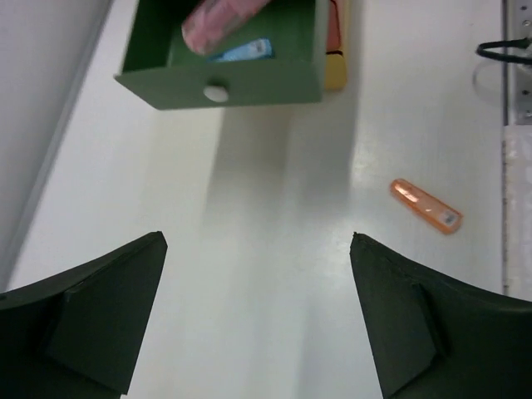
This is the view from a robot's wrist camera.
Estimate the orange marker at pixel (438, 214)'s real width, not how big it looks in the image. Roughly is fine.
27 mm.
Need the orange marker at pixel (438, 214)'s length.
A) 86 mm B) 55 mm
A
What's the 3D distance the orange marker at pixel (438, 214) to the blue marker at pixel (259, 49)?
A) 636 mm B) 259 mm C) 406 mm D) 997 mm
B
